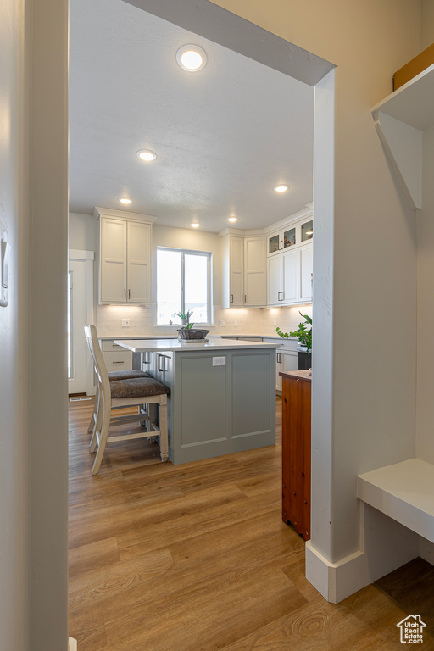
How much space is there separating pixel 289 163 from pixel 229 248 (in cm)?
226

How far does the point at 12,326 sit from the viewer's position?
52 cm

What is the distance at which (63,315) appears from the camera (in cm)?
79

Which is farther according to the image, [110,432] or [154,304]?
[154,304]

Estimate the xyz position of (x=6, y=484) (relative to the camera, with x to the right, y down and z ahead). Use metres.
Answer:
(-0.32, 0.24, 0.47)

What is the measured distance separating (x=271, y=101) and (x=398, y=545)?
2807mm

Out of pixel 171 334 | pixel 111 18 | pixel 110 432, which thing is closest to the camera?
pixel 111 18

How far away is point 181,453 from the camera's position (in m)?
2.40

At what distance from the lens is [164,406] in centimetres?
243

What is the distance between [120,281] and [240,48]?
12.5ft

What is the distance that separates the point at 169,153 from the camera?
9.86 feet

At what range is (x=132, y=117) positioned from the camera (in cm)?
246

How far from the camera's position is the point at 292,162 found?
3.17 m

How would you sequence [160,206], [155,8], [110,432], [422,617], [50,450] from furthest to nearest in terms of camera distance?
1. [160,206]
2. [110,432]
3. [422,617]
4. [155,8]
5. [50,450]

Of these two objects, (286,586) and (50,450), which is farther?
(286,586)

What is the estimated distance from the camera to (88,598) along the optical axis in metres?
1.22

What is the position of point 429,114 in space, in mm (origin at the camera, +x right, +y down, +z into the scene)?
(842, -839, 1226)

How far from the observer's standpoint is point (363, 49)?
124cm

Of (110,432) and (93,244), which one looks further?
(93,244)

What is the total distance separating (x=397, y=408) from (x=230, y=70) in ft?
7.29

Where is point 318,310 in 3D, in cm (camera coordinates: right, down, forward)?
(41, -6, 125)

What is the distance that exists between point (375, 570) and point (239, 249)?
4.77m

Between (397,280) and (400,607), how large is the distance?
1262 millimetres
